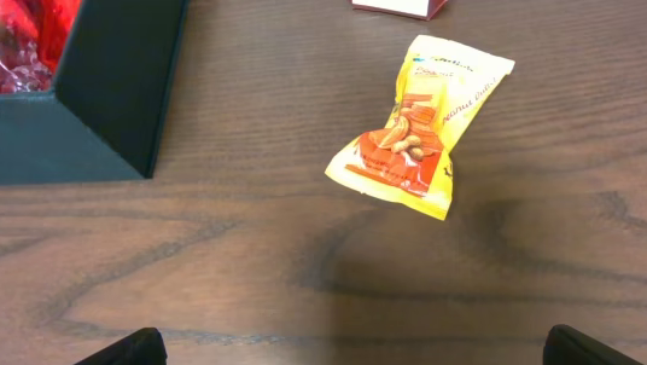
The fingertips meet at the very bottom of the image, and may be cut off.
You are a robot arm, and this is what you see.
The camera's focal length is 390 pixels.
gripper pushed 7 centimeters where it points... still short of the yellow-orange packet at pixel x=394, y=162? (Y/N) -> Y
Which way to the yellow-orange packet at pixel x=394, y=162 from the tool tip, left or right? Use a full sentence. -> In this image, the yellow-orange packet at pixel x=394, y=162 sits on the gripper's right.
